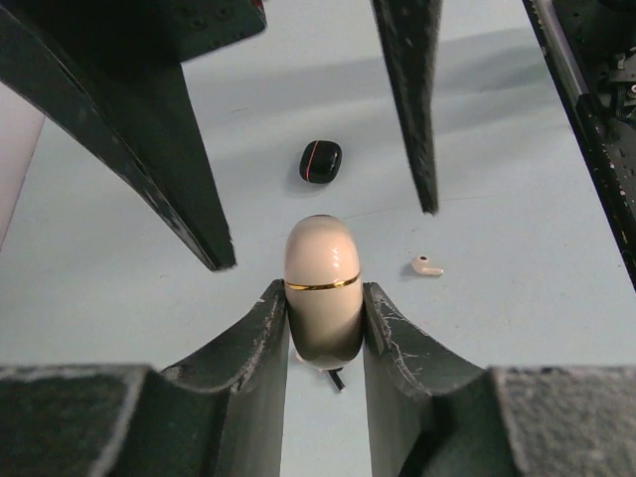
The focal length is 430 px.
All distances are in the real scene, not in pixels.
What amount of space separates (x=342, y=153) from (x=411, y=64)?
406mm

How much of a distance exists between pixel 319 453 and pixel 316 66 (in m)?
0.470

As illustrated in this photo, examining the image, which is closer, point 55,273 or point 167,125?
point 167,125

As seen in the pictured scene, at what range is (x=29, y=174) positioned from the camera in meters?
0.610

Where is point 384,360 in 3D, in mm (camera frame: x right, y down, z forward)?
(14, 26, 90)

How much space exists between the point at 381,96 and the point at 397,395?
50.4 cm

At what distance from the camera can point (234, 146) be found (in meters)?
0.547

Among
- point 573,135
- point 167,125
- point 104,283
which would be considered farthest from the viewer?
point 104,283

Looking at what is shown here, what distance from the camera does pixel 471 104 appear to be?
49.5 cm

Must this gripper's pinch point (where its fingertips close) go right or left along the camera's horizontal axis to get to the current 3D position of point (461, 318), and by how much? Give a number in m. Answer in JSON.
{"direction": "right", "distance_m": 0.129}

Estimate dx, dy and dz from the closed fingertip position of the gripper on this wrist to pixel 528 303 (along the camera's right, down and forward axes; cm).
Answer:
(18.9, 4.1, 23.4)

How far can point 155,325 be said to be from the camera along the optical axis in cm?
46.1

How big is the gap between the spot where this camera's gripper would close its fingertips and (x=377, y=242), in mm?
301

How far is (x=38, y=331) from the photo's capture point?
49.0 cm

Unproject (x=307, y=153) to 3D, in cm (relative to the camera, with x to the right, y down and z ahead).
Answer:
(-1.1, -9.7, 48.9)

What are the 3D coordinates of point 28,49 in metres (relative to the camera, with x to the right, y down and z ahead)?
(-0.066, -0.043, 0.100)

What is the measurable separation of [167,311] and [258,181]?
0.588ft

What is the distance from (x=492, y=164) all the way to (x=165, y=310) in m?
0.386

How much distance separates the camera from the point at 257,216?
0.492 m

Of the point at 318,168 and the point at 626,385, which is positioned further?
the point at 318,168

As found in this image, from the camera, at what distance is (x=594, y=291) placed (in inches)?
14.75

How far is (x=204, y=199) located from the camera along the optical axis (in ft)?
0.478

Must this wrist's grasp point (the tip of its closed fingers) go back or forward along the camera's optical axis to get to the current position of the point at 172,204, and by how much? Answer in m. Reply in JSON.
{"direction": "back", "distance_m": 0.020}

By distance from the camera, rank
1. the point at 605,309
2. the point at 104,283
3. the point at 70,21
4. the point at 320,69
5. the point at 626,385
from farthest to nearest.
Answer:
1. the point at 320,69
2. the point at 104,283
3. the point at 605,309
4. the point at 70,21
5. the point at 626,385

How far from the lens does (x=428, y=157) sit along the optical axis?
0.118 m

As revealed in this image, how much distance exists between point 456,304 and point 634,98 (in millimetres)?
296
